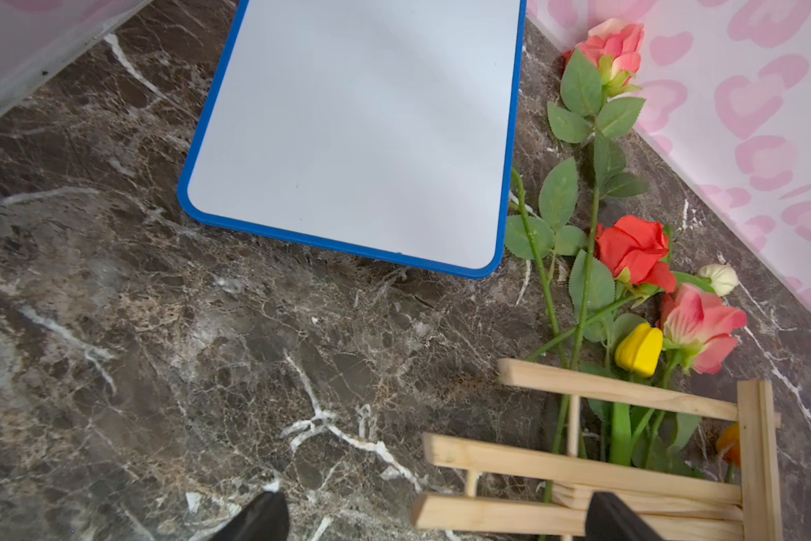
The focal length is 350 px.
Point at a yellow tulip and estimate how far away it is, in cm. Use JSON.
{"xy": [637, 355], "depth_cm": 30.4}
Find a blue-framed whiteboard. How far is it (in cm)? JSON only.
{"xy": [351, 150], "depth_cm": 24.0}
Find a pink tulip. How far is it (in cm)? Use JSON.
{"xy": [699, 322], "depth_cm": 32.7}
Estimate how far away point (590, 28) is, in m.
0.388
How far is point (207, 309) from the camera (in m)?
0.216
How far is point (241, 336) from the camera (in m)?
0.220
